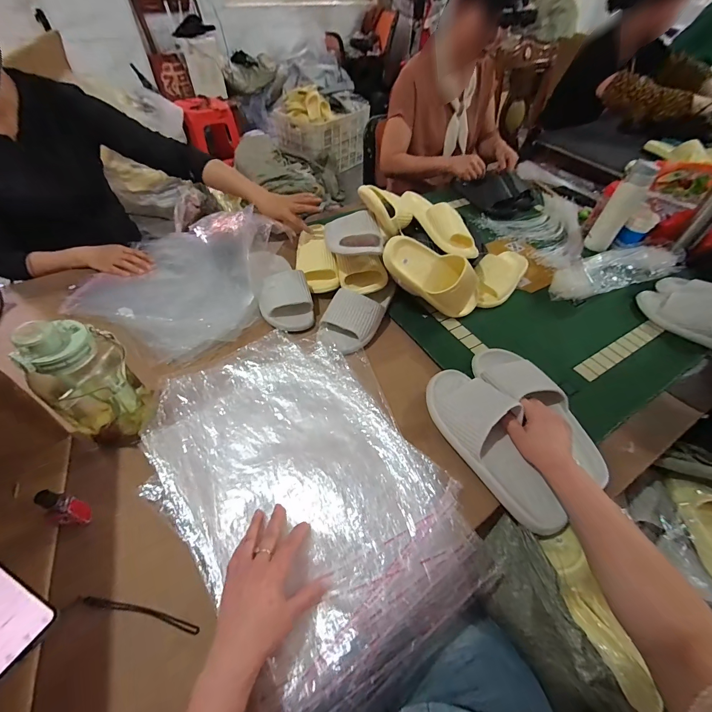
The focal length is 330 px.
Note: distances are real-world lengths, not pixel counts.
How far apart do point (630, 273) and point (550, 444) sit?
0.68 m

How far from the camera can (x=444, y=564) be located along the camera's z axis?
0.44m

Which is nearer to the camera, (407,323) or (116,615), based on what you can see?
(116,615)

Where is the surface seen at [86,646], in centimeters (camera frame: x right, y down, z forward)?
(-30.3, 32.7, 37.4)

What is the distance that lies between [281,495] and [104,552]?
232 mm

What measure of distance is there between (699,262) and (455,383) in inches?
36.21

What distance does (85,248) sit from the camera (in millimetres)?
816

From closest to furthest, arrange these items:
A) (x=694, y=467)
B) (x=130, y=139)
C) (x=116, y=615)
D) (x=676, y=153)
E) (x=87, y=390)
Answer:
(x=116, y=615) < (x=87, y=390) < (x=694, y=467) < (x=130, y=139) < (x=676, y=153)

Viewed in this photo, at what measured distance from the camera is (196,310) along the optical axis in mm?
713

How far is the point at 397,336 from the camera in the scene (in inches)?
28.22

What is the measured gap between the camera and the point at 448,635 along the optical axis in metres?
0.48

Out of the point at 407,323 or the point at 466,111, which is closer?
the point at 407,323

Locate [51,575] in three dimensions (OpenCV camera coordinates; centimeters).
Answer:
(-37.5, 27.1, 40.9)

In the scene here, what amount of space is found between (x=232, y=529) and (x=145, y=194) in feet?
7.71

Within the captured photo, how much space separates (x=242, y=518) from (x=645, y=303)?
984 mm

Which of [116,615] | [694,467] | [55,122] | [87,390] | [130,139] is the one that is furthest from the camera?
[130,139]

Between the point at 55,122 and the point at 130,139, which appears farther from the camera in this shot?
the point at 130,139

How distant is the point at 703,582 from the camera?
0.49 m

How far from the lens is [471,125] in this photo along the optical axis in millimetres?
1240

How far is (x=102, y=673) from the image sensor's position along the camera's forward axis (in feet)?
1.18

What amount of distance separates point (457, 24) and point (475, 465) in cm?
125.4

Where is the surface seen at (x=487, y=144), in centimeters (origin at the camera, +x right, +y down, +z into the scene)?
(52.1, -83.9, 131.8)

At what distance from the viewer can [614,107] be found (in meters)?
1.32
